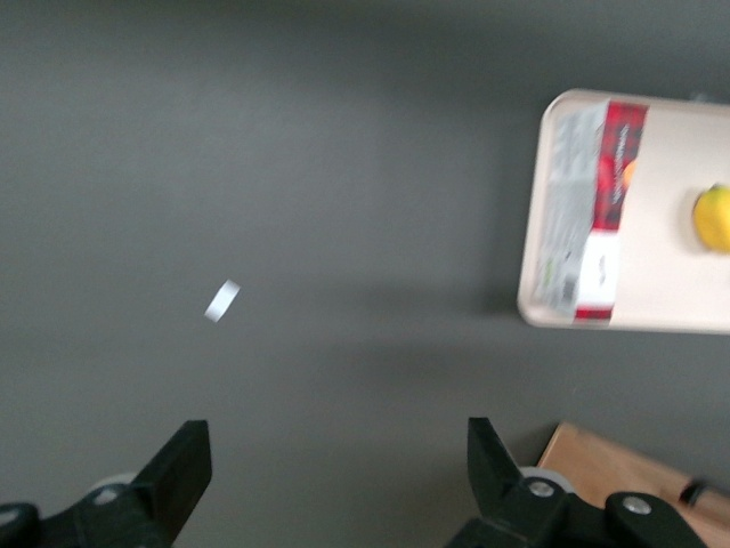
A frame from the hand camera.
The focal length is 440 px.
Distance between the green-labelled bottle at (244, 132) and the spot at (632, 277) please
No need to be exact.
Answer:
green-labelled bottle not found
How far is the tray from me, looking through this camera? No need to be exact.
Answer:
about 0.55m
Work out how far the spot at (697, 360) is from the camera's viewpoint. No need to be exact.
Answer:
about 0.58m
